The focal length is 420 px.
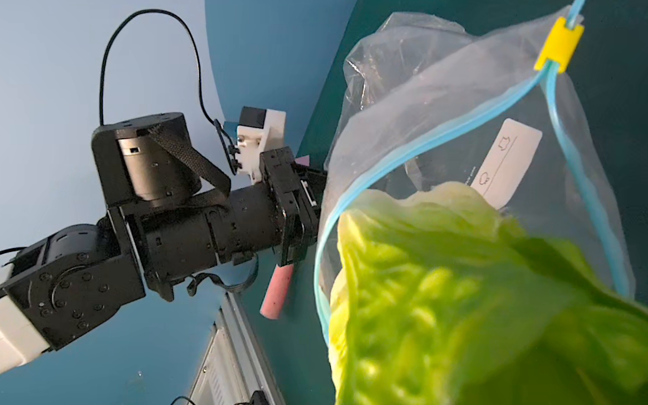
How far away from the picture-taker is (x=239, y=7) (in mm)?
582

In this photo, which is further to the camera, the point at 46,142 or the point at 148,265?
the point at 46,142

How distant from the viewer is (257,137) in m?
0.399

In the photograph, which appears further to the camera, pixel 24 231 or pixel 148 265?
pixel 24 231

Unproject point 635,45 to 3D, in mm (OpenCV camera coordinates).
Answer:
(199, -92, 258)

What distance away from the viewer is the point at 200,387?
728 mm

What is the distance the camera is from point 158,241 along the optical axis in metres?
0.326

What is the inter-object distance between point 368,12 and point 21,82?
0.433 meters

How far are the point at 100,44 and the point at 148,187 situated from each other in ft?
1.070

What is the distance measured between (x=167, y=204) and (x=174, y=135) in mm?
48

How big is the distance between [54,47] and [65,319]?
0.364 metres

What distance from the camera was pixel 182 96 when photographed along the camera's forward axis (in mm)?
601

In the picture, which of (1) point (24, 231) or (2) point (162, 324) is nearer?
(1) point (24, 231)

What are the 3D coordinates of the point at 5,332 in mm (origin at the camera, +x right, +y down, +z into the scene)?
(-213, 82, 293)

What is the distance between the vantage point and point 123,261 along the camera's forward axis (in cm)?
31.0

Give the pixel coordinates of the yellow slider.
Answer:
[559, 45]

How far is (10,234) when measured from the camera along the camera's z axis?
0.587 metres

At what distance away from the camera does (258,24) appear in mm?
597
